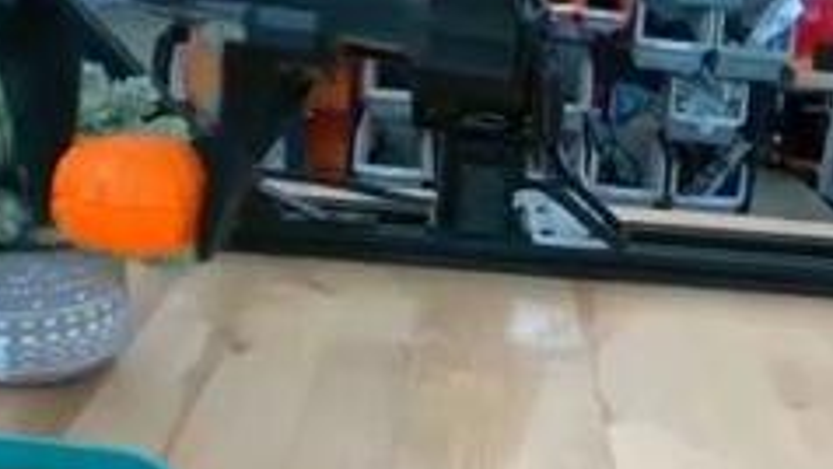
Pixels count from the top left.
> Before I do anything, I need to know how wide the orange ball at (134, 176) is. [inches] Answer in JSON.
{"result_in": 1.9}
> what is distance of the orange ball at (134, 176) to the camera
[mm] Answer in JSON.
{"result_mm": 366}
